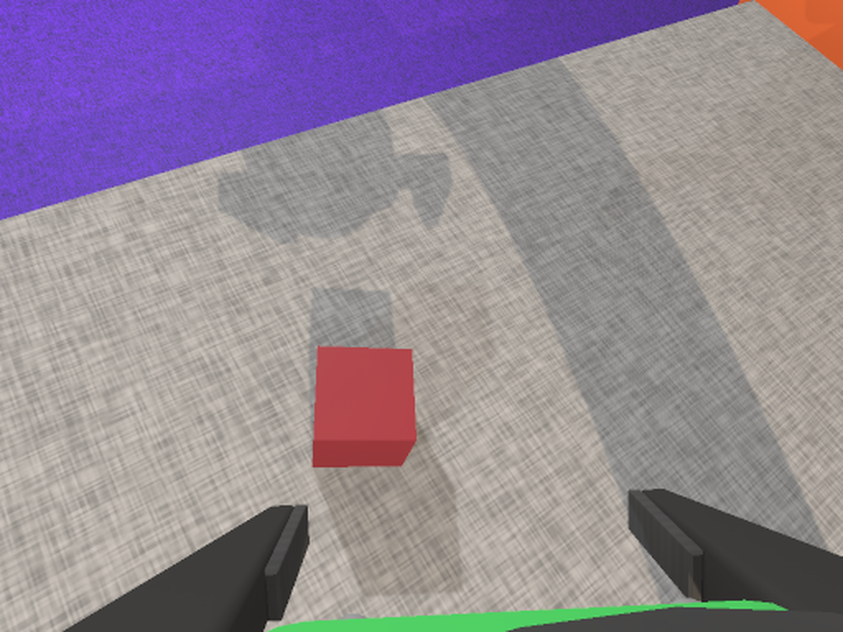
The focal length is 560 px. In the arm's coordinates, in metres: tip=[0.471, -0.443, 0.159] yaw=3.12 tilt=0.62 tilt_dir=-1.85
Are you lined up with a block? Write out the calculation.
Block: at (363, 407)
Going straight down, the gripper lands at: (388, 574)
Offset right in the picture: about -0.013 m
Offset up in the picture: about 0.054 m
Picture right, in the arm's axes = (cos(yaw), sin(yaw)) = (cos(3.12), sin(3.12)) = (-1.000, 0.022)
Picture up, in the arm's axes = (-sin(yaw), cos(yaw)) = (-0.022, -1.000)
Move = offset right * picture right + offset up * picture up = -0.013 * (-1.000, 0.022) + 0.054 * (-0.022, -1.000) = (0.012, -0.054) m
Target = tip + move = (0.471, -0.443) + (0.012, -0.054) = (0.483, -0.497) m
Distance to move = sqrt(0.012^2 + (-0.054)^2) = 0.055 m
Lined up (within 0.02 m)? 0.055 >= 0.02, so no
